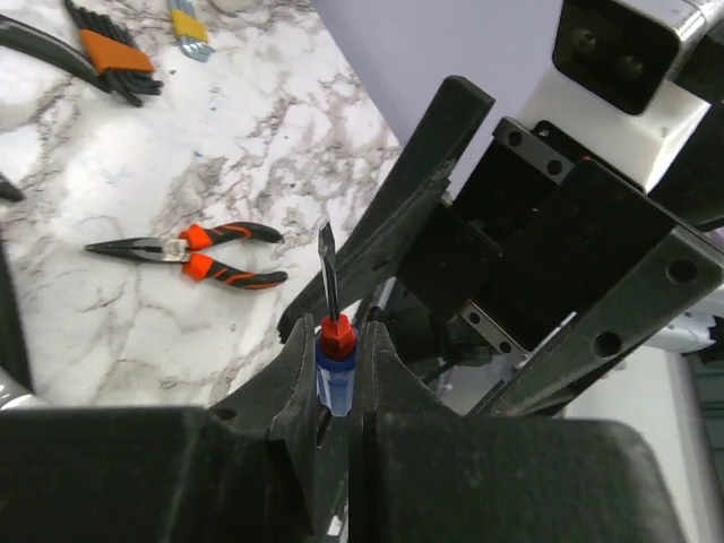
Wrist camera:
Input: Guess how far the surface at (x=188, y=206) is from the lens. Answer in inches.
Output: approximately 14.0 in
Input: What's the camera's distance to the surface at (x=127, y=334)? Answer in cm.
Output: approximately 29.6 cm
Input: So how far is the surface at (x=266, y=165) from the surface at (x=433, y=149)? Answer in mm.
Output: approximately 298 mm
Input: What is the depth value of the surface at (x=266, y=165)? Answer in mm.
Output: approximately 436 mm
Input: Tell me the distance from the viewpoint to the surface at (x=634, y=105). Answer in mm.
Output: approximately 155 mm
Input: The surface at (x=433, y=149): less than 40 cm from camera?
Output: yes
